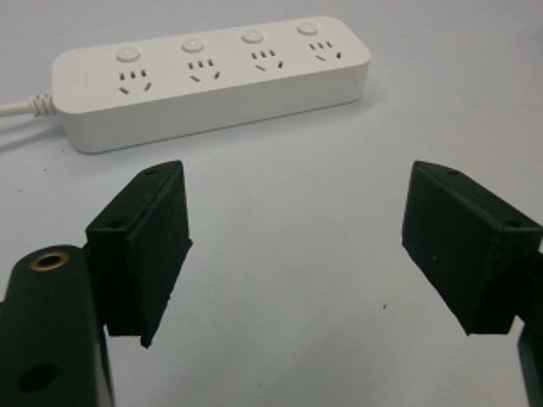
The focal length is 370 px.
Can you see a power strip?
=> Yep.
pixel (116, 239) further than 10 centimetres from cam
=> Nope.
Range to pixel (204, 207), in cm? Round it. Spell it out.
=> Twenty-one centimetres.
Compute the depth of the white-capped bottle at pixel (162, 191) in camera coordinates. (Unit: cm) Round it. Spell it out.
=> Not in this picture.
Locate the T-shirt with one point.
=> No T-shirt visible.
